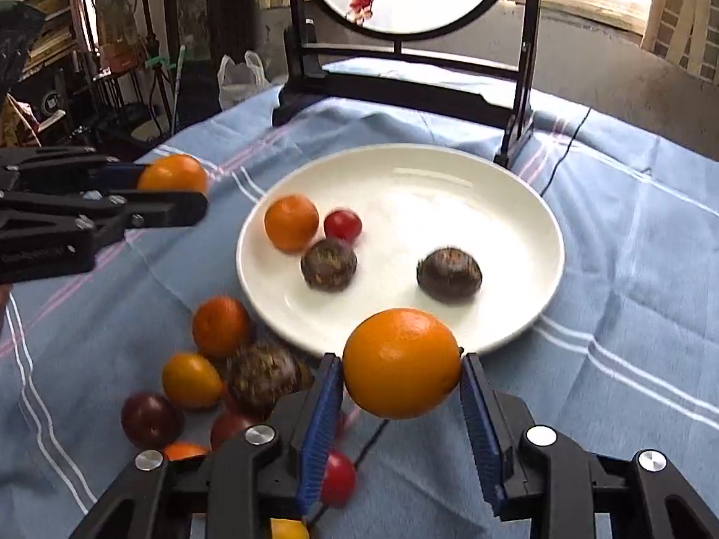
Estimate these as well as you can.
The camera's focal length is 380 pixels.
- to bring the dark brown wrinkled fruit located at [449, 274] to the orange located at [401, 358], closer to camera or farther from camera?
- Closer
- How far should the white plate located at [418, 199] move left/right, up/down and forward/back, in the camera's frame, to reach where the red tomato located at [343, 224] is? (in cm)
- Left by 6.3 centimetres; down by 3.1 centimetres; back by 6.1 centimetres
- Assuming the white plate located at [418, 199] stays put, should the orange located at [401, 358] be carried down or up in the picture to reach it?
- Up
- Taking the orange located at [401, 358] as the starting point, is the dark brown wrinkled fruit located at [449, 274] up or down in the frame?
- Up
- Check this for me: is the orange located at [401, 358] narrower than 2 centimetres?
- No
